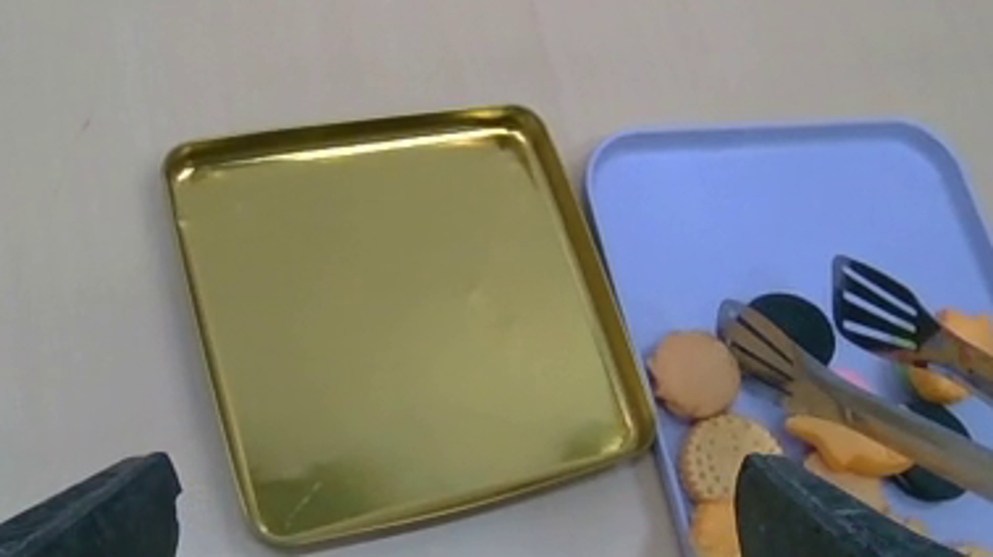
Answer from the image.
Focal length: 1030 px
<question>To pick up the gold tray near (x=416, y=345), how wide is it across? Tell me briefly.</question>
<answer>Close to 176 mm.</answer>
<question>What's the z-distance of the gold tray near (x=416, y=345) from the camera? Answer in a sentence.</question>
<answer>That's 429 mm.</answer>
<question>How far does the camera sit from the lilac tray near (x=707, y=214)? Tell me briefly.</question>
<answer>497 mm.</answer>
